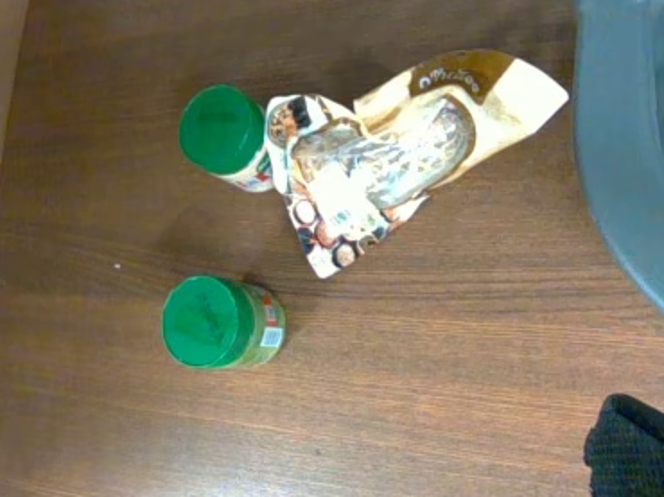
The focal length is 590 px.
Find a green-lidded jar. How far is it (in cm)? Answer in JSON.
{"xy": [223, 320], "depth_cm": 41.0}
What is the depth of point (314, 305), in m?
0.47
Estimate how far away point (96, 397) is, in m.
0.55
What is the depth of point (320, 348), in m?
0.46
